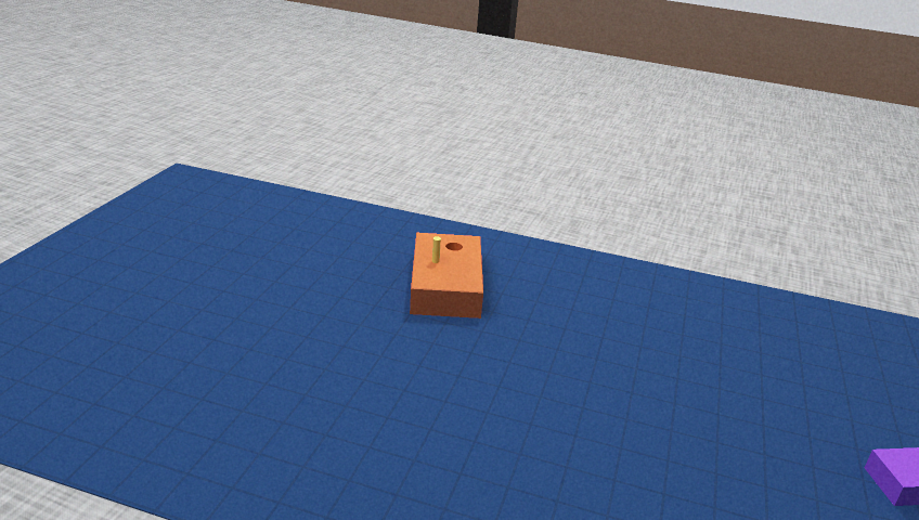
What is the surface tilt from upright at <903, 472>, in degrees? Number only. 90
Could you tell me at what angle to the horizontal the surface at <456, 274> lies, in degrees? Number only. 0
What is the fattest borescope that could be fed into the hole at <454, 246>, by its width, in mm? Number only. 10
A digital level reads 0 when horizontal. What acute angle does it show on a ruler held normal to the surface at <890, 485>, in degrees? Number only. 0
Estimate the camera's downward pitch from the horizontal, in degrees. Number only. 30
